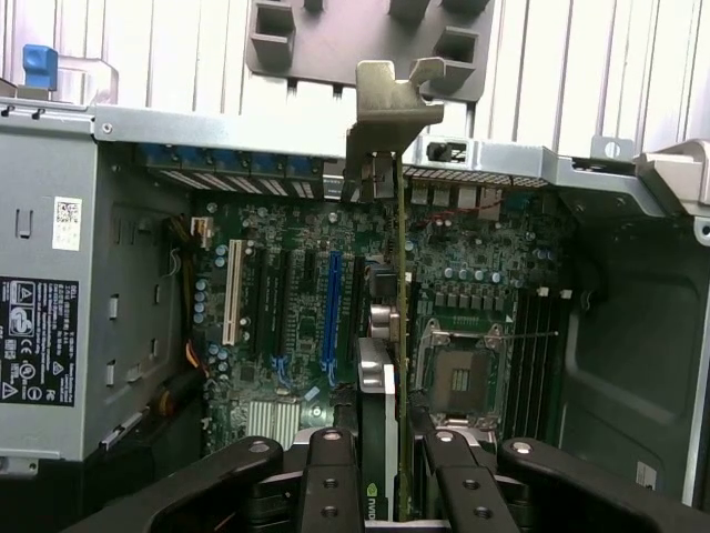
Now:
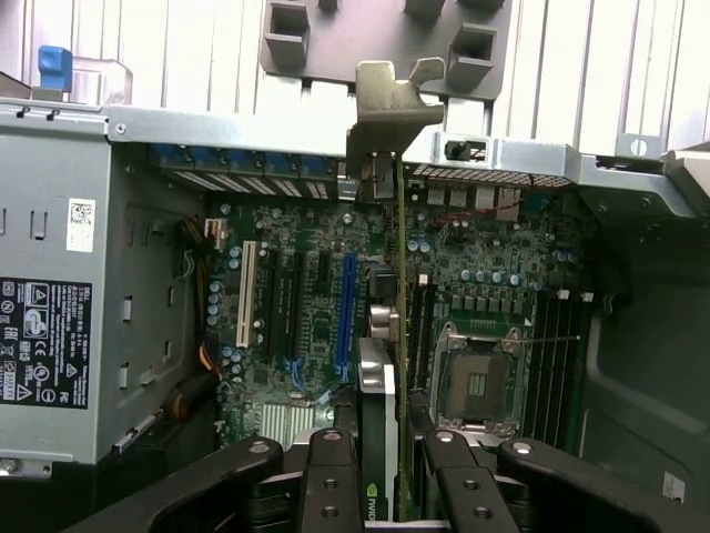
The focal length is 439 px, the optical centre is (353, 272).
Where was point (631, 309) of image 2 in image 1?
[608, 305]
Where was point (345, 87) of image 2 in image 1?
[330, 87]
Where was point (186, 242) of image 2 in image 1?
[173, 241]
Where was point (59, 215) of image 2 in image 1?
[45, 214]
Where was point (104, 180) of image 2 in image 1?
[91, 179]
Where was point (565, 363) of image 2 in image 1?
[545, 358]
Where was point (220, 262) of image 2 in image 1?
[206, 261]
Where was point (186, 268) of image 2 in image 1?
[173, 266]
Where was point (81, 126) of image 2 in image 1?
[67, 125]
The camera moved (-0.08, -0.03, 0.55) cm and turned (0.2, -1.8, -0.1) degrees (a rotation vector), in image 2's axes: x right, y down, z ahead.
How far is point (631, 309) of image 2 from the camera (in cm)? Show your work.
In image 1: (608, 305)
Lens distortion: small
With the camera's turn undone = (608, 305) rotated by (-0.2, 1.8, 0.1) degrees = (627, 308)
Shift in x = 627 - 631 = -4 px, too small to triangulate
Depth by eye ~ 32.1 cm
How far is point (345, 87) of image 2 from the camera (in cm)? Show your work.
In image 1: (330, 87)
Lens distortion: small
With the camera's turn undone = (330, 87) rotated by (-0.2, 1.8, 0.1) degrees = (344, 89)
Shift in y = 89 - 87 = 2 px, too small to triangulate
Depth by eye ~ 37.6 cm
